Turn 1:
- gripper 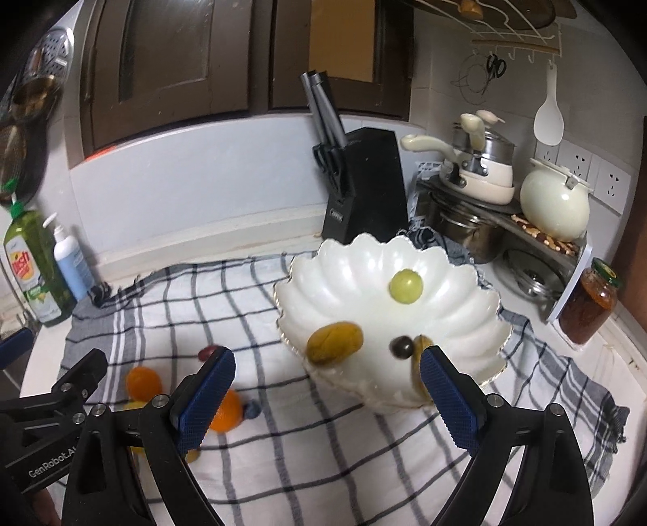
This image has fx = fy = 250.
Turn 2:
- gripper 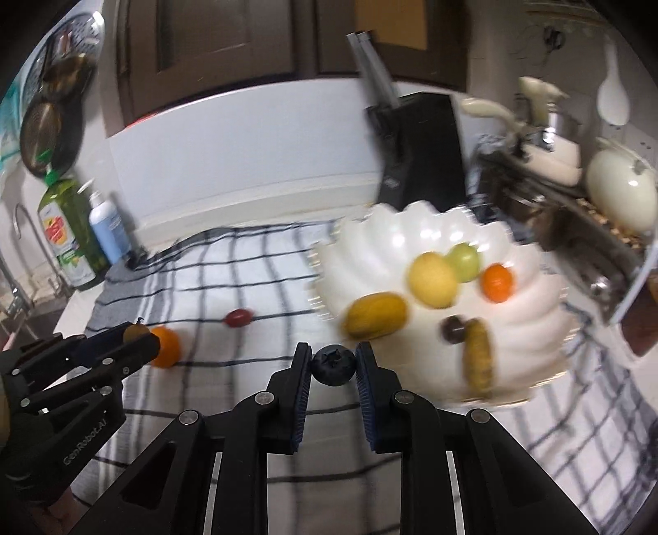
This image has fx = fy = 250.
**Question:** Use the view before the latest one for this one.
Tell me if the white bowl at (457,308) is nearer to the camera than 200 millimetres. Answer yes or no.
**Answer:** No.

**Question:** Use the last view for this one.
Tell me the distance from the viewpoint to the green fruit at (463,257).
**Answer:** The camera is separated from the green fruit at (463,257) by 279 millimetres.

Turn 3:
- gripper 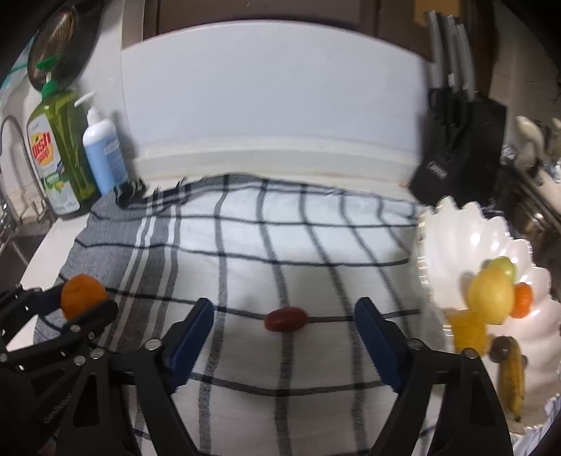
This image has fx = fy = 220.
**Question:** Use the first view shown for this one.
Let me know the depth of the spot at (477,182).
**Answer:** The camera sees the spot at (477,182) at a depth of 391 millimetres.

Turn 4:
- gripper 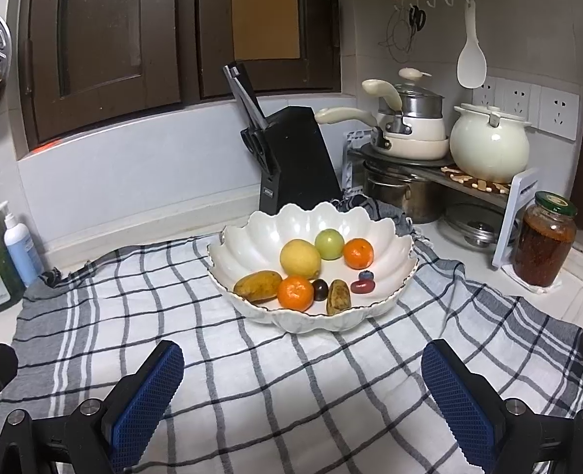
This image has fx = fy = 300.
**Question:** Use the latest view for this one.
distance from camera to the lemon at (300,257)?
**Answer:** The camera sees the lemon at (300,257) at a depth of 422 millimetres.

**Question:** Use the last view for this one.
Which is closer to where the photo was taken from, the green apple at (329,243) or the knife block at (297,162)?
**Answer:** The nearer to the camera, of the green apple at (329,243) and the knife block at (297,162), is the green apple.

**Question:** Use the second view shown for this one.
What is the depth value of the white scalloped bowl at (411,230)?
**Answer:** The white scalloped bowl at (411,230) has a depth from the camera of 333 millimetres.

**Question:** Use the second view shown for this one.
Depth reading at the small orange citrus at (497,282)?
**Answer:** The distance from the camera to the small orange citrus at (497,282) is 251 millimetres.

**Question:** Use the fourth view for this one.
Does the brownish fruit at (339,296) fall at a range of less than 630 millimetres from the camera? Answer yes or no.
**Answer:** Yes.

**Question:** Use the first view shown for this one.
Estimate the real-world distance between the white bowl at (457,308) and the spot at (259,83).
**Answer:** The distance separating the white bowl at (457,308) and the spot at (259,83) is roughly 539 millimetres.

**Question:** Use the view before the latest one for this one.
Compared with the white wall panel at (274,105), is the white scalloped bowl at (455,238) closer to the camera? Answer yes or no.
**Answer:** Yes.

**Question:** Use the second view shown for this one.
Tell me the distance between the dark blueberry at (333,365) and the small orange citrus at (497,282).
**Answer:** Straight-line distance, the dark blueberry at (333,365) to the small orange citrus at (497,282): 242 millimetres.

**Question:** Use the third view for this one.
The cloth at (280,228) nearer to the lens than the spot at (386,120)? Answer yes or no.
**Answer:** Yes.

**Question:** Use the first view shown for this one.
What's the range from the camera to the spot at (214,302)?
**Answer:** The photo places the spot at (214,302) at a depth of 352 millimetres.

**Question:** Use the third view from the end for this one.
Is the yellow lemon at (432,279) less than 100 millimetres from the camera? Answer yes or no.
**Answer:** No.

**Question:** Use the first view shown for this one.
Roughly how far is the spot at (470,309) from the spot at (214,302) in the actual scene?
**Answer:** The straight-line distance between the spot at (470,309) and the spot at (214,302) is 375 millimetres.

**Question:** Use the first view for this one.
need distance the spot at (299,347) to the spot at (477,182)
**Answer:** As the crow flies, the spot at (299,347) to the spot at (477,182) is 434 millimetres.

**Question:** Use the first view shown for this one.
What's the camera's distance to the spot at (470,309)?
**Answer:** The camera sees the spot at (470,309) at a depth of 309 millimetres.

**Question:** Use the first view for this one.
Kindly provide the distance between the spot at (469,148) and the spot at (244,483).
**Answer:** Going straight from the spot at (469,148) to the spot at (244,483) covers 605 millimetres.

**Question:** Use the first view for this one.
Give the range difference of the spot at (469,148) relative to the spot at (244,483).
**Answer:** The difference in camera distance, the spot at (469,148) minus the spot at (244,483), is 220 millimetres.

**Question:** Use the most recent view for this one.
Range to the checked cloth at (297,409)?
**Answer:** Along the camera's viewing axis, the checked cloth at (297,409) is 264 millimetres out.

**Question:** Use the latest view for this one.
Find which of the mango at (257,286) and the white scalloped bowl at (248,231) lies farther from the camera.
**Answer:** Out of the mango at (257,286) and the white scalloped bowl at (248,231), the one further from the camera is the white scalloped bowl.

